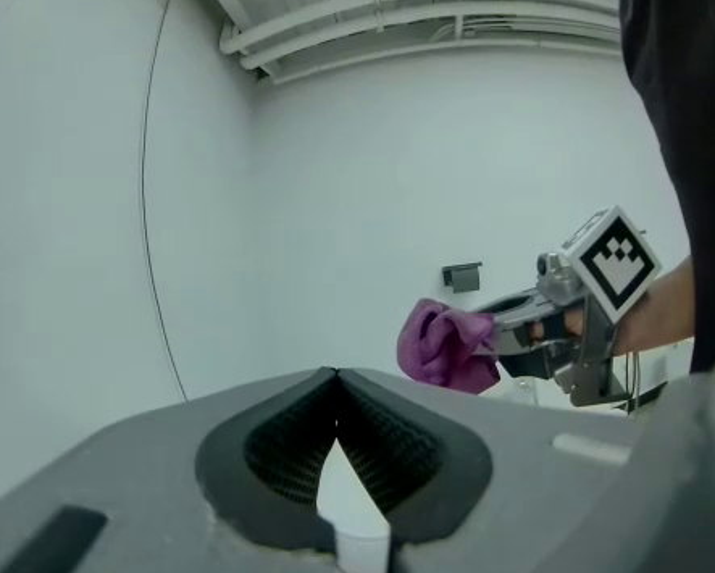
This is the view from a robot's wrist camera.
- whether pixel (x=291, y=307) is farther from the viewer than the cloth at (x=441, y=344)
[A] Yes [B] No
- A
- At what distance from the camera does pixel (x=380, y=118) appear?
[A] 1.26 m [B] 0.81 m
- A
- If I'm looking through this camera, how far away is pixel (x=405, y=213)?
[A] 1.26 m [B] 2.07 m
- A
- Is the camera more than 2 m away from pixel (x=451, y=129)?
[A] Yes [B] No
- B
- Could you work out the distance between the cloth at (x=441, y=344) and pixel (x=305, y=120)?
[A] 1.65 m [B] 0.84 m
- A
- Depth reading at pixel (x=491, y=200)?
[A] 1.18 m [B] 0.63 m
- A
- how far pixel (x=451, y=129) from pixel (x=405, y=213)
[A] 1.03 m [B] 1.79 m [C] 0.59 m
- C
